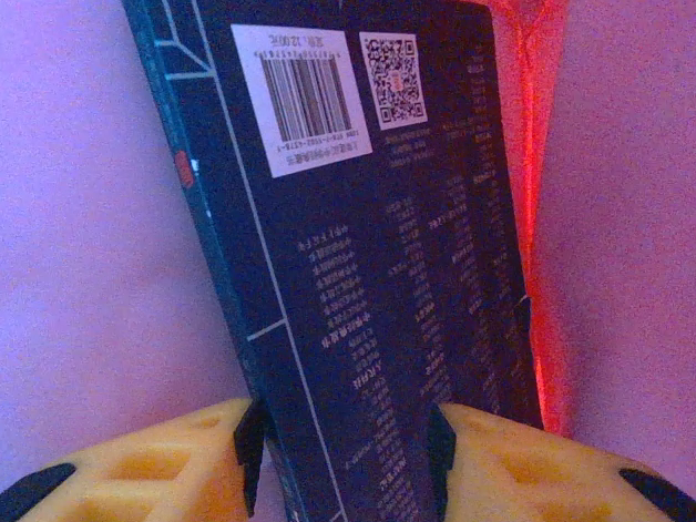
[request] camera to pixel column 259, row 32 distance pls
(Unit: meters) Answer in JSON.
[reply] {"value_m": 0.092}
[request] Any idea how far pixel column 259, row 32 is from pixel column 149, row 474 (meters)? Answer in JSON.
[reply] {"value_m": 0.088}
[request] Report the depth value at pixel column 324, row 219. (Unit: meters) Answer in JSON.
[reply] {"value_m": 0.106}
